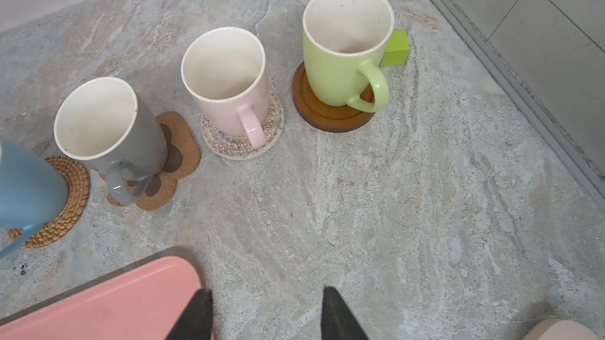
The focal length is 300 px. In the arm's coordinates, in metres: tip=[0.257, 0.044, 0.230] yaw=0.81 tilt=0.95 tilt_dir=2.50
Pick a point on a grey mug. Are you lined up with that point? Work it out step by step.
Grey mug: pixel (107, 126)
Where the gripper would land if it went straight down: (300, 299)
Error right in the image ≈ -0.197 m
Error up in the image ≈ 0.153 m
Image right, in the arm's axes = (cos(yaw), sin(yaw)) = (cos(0.81), sin(0.81)) = (0.689, 0.724)
Image up, in the arm's axes = (-sin(yaw), cos(yaw)) = (-0.724, 0.689)
Move = error right * image right + error up * image up = -0.197 * (0.689, 0.724) + 0.153 * (-0.724, 0.689) = (-0.247, -0.037) m
New position = tip + move = (0.257, 0.044) + (-0.247, -0.037) = (0.010, 0.007) m
Length of the move = sqrt((-0.247)^2 + (-0.037)^2) = 0.250 m
Lined up (within 0.02 m)? 0.250 >= 0.02, so no
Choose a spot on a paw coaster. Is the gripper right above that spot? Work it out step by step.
Paw coaster: pixel (178, 153)
Where the gripper would land if it went straight down: (300, 299)
Error right in the image ≈ -0.141 m
Error up in the image ≈ 0.147 m
Image right, in the arm's axes = (cos(yaw), sin(yaw)) = (cos(0.81), sin(0.81)) = (0.689, 0.724)
Image up, in the arm's axes = (-sin(yaw), cos(yaw)) = (-0.724, 0.689)
Move = error right * image right + error up * image up = -0.141 * (0.689, 0.724) + 0.147 * (-0.724, 0.689) = (-0.204, -0.001) m
New position = tip + move = (0.257, 0.044) + (-0.204, -0.001) = (0.053, 0.043) m
Length of the move = sqrt((-0.204)^2 + (-0.001)^2) = 0.204 m
Lined up (within 0.02 m)? 0.204 >= 0.02, so no
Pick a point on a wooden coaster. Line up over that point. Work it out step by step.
Wooden coaster: pixel (332, 119)
Where the gripper would land if it went straight down: (300, 299)
Error right in the image ≈ 0.048 m
Error up in the image ≈ 0.176 m
Image right, in the arm's axes = (cos(yaw), sin(yaw)) = (cos(0.81), sin(0.81)) = (0.689, 0.724)
Image up, in the arm's axes = (-sin(yaw), cos(yaw)) = (-0.724, 0.689)
Move = error right * image right + error up * image up = 0.048 * (0.689, 0.724) + 0.176 * (-0.724, 0.689) = (-0.094, 0.156) m
New position = tip + move = (0.257, 0.044) + (-0.094, 0.156) = (0.163, 0.200) m
Length of the move = sqrt((-0.094)^2 + 0.156^2) = 0.182 m
Lined up already (within 0.02 m)? 0.182 >= 0.02, so no
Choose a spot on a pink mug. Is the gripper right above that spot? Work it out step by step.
Pink mug: pixel (225, 80)
Where the gripper would land if it went straight down: (300, 299)
Error right in the image ≈ -0.071 m
Error up in the image ≈ 0.203 m
Image right, in the arm's axes = (cos(yaw), sin(yaw)) = (cos(0.81), sin(0.81)) = (0.689, 0.724)
Image up, in the arm's axes = (-sin(yaw), cos(yaw)) = (-0.724, 0.689)
Move = error right * image right + error up * image up = -0.071 * (0.689, 0.724) + 0.203 * (-0.724, 0.689) = (-0.196, 0.088) m
New position = tip + move = (0.257, 0.044) + (-0.196, 0.088) = (0.061, 0.132) m
Length of the move = sqrt((-0.196)^2 + 0.088^2) = 0.215 m
Lined up (within 0.02 m)? 0.215 >= 0.02, so no
